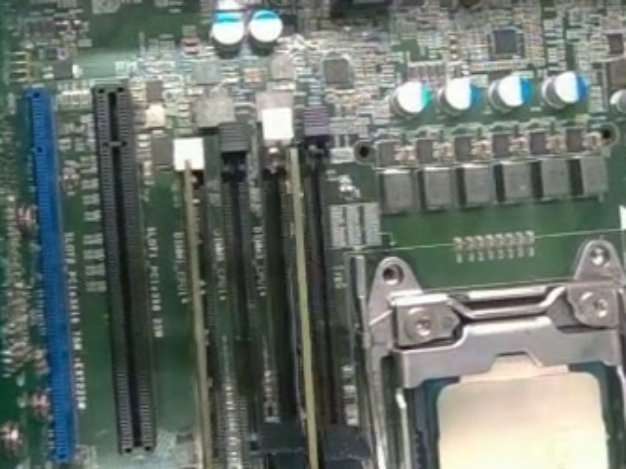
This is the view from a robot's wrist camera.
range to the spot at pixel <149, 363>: 18.7 cm
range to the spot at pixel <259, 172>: 18.6 cm
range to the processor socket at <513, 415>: 19.4 cm
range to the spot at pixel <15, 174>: 15.4 cm
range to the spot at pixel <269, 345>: 19.0 cm
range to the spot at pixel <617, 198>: 20.2 cm
